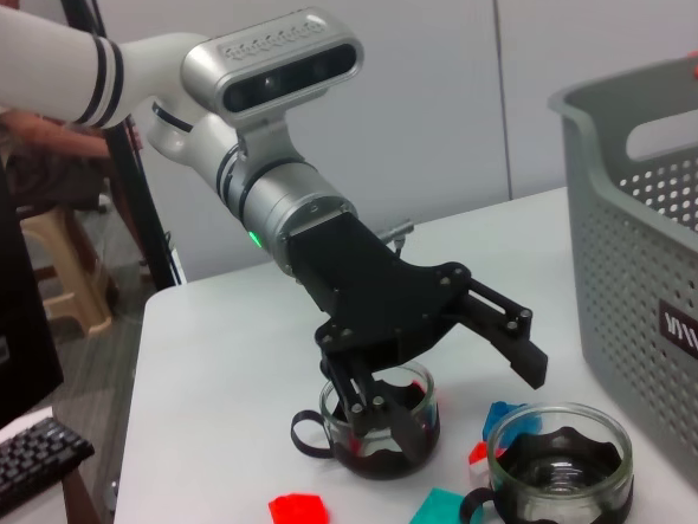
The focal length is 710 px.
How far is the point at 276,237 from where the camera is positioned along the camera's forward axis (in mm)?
438

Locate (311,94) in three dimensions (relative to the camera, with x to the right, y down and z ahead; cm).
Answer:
(-2.2, -9.9, 42.5)

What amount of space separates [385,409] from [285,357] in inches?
9.78

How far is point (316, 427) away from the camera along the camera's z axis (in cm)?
51.6

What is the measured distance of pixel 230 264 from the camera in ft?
2.710

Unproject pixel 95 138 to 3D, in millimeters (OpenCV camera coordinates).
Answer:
(-736, -357, 2105)

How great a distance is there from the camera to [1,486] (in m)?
0.807

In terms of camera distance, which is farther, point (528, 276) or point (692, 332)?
point (528, 276)

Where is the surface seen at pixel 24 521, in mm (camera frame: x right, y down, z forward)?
(-355, 283, 788)

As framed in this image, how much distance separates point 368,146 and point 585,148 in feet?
1.339

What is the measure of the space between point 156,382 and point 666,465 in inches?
15.75

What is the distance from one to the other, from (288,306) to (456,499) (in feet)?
1.047

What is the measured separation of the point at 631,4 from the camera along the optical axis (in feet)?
2.515

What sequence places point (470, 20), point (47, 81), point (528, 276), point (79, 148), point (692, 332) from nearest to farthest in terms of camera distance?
1. point (692, 332)
2. point (47, 81)
3. point (528, 276)
4. point (470, 20)
5. point (79, 148)

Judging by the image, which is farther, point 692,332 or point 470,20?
point 470,20

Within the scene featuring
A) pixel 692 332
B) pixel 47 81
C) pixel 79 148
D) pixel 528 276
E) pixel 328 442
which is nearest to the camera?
pixel 692 332

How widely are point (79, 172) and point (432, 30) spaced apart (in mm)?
1818

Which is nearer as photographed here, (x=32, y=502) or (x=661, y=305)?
(x=661, y=305)

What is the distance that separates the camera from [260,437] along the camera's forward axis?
51.9 cm

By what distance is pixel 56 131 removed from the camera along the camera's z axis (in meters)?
2.061

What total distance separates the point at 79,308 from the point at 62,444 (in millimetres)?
1523

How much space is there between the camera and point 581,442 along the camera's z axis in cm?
41.1

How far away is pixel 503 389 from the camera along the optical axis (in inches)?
20.21
